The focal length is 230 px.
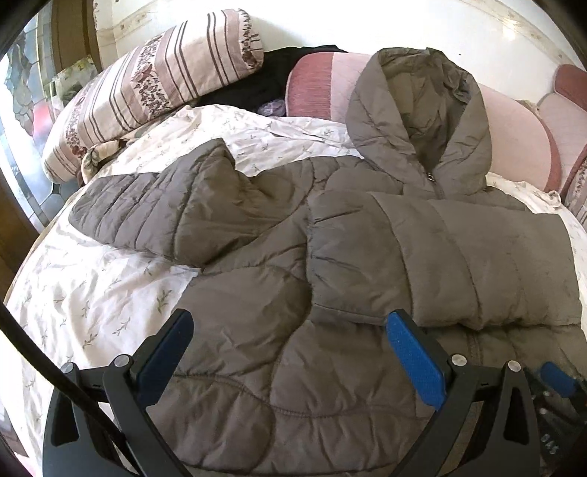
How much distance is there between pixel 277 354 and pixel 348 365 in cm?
4.7

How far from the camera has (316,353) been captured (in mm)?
134

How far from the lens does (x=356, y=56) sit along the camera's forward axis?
15.53 inches

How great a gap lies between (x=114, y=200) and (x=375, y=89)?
46.0cm

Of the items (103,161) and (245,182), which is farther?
(103,161)

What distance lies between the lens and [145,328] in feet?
0.553

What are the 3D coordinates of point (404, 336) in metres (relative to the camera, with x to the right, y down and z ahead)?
(0.050, 0.044, 0.087)

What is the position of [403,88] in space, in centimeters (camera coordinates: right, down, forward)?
(19.3, -26.5, 30.4)

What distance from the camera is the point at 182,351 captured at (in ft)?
0.287

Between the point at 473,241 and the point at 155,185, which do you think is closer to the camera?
the point at 473,241

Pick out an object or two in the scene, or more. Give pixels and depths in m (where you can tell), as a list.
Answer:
- pink padded headboard [515,144]
- stained-glass panel [19,107]
- dark garment [269,77]: 0.466 m
- pale wall [330,21]
- grey-brown quilted hooded jacket [330,234]: 0.161 m

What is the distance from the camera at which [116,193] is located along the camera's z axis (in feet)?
1.008

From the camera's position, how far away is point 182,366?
0.124 metres

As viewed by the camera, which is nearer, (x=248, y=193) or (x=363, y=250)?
(x=363, y=250)

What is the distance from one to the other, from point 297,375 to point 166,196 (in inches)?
8.58

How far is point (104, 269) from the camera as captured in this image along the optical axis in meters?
0.216

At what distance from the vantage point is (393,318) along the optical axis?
10.1cm

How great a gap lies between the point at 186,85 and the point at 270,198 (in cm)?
39.5
